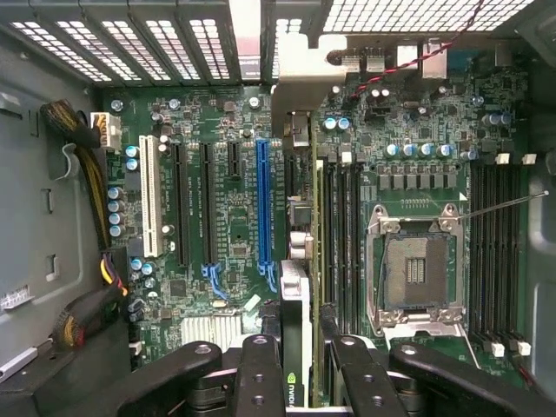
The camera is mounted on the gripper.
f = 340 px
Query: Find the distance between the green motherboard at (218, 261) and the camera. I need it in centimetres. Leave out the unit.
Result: 25.7
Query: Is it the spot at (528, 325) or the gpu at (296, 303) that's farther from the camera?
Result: spot at (528, 325)
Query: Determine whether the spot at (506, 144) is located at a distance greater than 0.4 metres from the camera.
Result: no
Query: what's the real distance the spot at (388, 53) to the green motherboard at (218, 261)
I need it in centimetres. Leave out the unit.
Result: 19.6
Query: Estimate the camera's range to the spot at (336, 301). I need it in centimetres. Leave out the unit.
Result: 26.1
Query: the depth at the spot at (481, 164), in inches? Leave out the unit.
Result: 9.7
